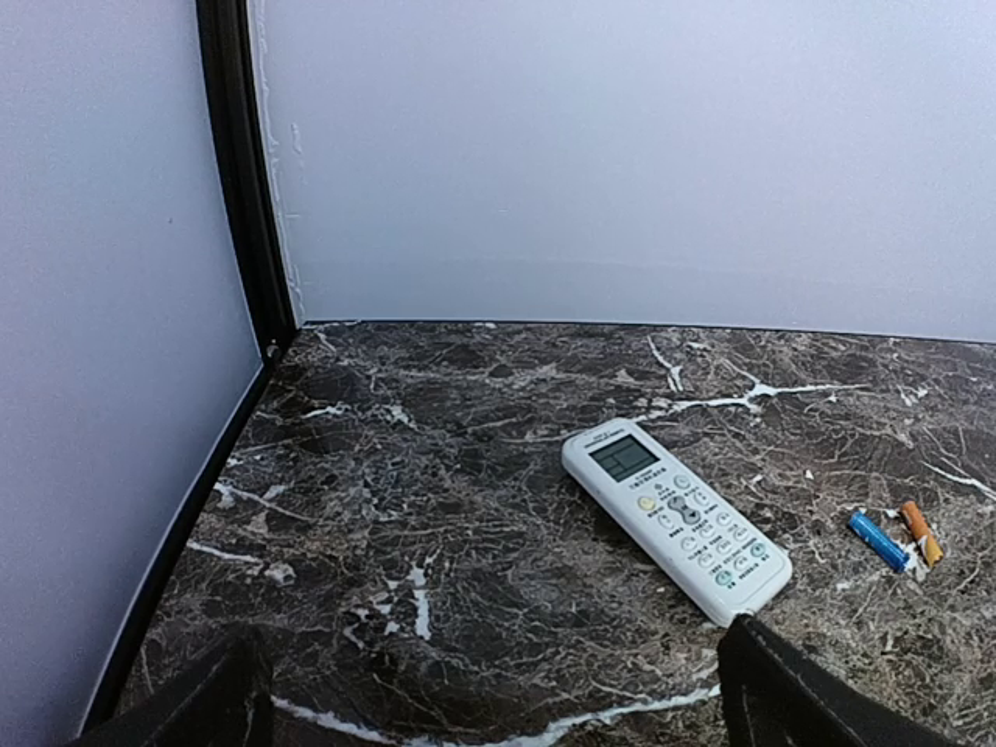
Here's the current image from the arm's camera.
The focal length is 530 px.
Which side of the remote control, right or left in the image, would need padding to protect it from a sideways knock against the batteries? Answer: right
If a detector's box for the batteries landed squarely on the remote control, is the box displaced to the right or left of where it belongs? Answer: left
